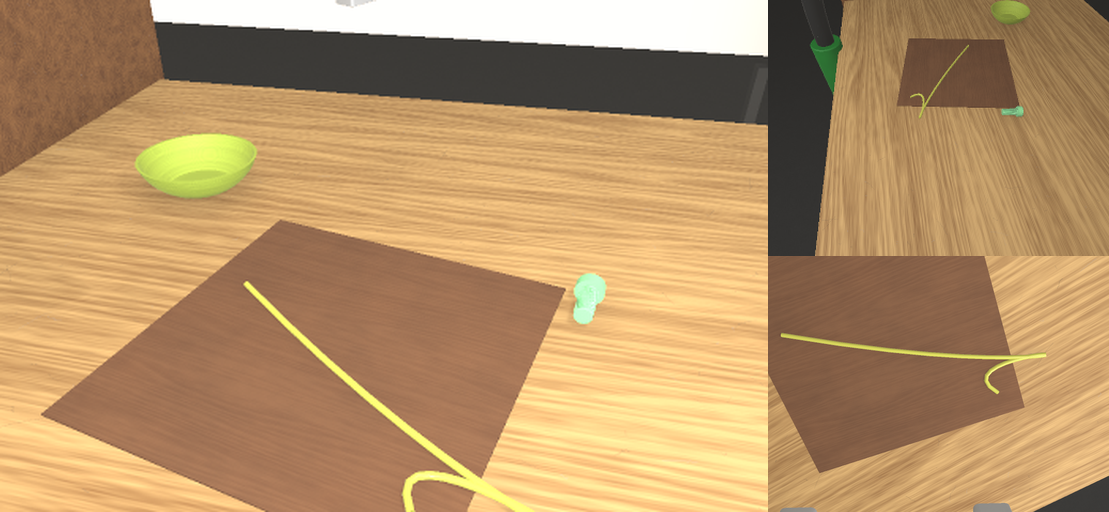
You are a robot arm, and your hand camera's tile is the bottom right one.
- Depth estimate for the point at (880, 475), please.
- 16.1 inches.
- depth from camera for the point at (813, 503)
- 16.4 inches.
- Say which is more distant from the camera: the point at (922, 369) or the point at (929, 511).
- The point at (929, 511).
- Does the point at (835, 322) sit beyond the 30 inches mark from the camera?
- No.
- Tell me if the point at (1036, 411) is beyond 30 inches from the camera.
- No.
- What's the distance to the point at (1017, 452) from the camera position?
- 16.2 inches.
